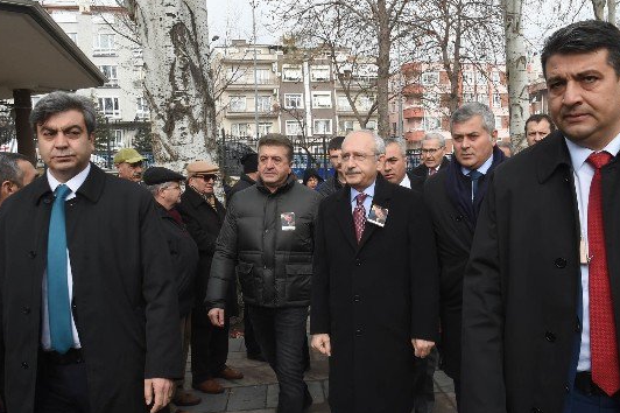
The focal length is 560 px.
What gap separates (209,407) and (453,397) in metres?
2.02

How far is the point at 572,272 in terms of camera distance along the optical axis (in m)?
1.83

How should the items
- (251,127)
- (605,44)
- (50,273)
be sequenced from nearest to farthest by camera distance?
(605,44) < (50,273) < (251,127)

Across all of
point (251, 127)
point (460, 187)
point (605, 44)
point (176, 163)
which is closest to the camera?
point (605, 44)

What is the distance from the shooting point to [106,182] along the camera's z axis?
103 inches

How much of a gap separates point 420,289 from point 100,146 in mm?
15683

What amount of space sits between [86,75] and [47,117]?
27.1ft

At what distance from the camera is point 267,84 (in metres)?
63.9

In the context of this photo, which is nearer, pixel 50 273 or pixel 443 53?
pixel 50 273

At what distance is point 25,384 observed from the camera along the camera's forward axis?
2413 mm

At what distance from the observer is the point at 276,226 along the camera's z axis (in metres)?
3.97

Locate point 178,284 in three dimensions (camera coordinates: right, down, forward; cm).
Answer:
(-98, 58, 428)

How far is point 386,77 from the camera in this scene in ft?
59.6

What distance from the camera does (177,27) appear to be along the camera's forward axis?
6.02 m

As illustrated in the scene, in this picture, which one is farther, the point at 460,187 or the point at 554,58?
the point at 460,187

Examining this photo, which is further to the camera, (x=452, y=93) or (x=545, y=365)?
(x=452, y=93)

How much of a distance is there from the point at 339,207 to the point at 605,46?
5.92ft

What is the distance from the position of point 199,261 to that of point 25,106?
28.9 ft

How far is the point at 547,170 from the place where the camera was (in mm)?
1947

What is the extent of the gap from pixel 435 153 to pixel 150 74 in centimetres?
314

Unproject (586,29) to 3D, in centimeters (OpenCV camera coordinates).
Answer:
(93, -59, 184)

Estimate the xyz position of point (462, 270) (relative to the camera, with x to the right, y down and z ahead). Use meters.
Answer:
(0.88, 0.37, 3.22)

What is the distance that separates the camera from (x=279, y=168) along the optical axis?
3.99 m
